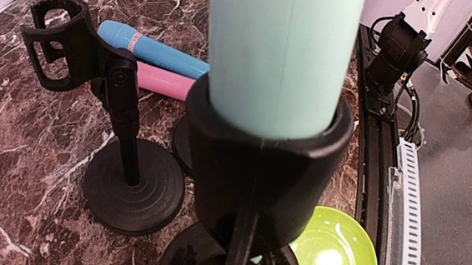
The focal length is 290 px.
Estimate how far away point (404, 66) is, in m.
0.41
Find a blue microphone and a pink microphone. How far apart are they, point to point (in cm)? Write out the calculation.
Blue microphone: pixel (121, 35), depth ≈ 39.0 cm
Pink microphone: pixel (156, 80), depth ≈ 36.8 cm
Offset in the image plane ≈ 9.2 cm
Depth offset = 39.0 - 36.8 = 2.2 cm
Distance = √(offset in the image plane² + depth offset²) = √(9.2² + 2.2²) = 9.5 cm
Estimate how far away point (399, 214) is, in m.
0.34
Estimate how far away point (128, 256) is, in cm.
25.5
